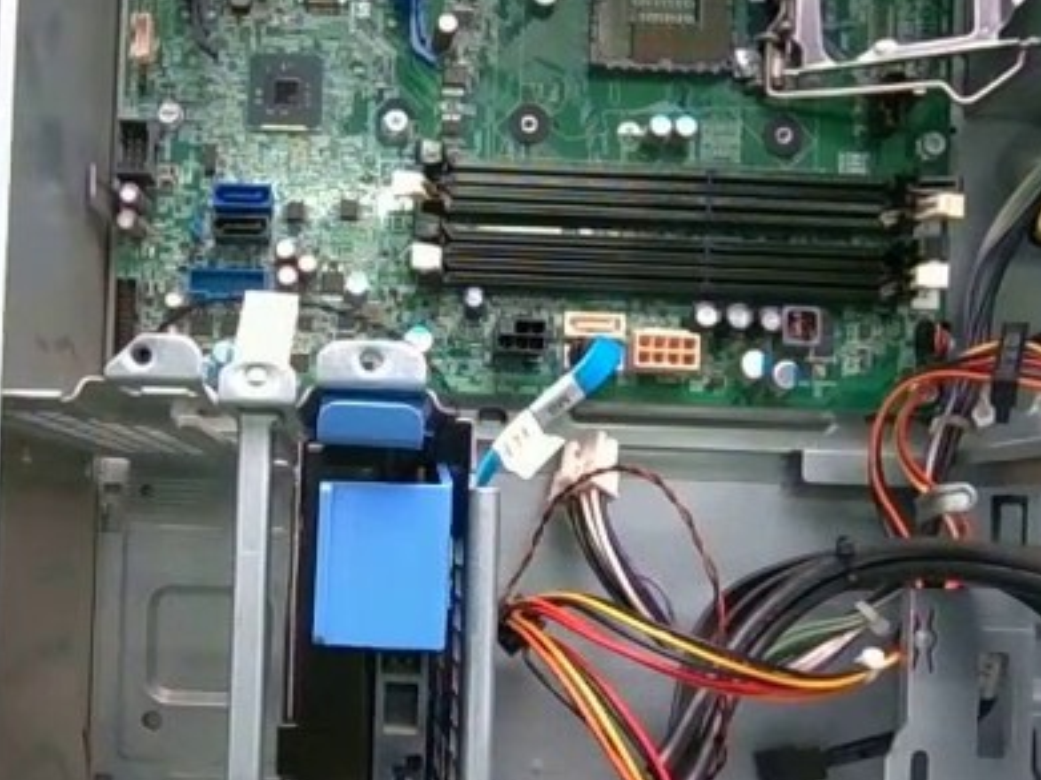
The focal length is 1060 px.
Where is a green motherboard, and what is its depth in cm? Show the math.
Pixel: (411, 78)
Opposite edges: (121, 137), (946, 137)
Apparent size = 946 - 121 = 825 px
True size ~ 24.3 cm
Distance = focal length * true size / apparent size = 1060 * 24.3 / 825 = 31.2 cm
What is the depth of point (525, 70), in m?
0.310
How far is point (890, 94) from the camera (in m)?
0.302
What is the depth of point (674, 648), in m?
0.249
